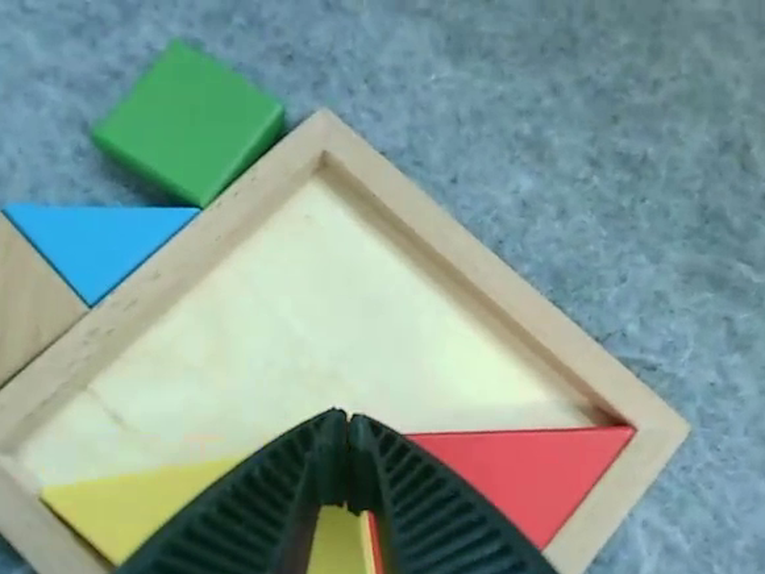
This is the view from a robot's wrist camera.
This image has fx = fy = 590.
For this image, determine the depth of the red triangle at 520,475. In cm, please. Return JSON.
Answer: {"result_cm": 13.1}
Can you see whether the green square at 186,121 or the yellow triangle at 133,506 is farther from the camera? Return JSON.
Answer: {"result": "green square"}
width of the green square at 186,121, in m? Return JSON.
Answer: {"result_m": 0.035}
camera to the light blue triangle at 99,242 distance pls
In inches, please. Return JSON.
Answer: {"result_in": 5.4}
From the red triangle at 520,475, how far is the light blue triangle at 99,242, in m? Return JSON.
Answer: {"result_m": 0.110}
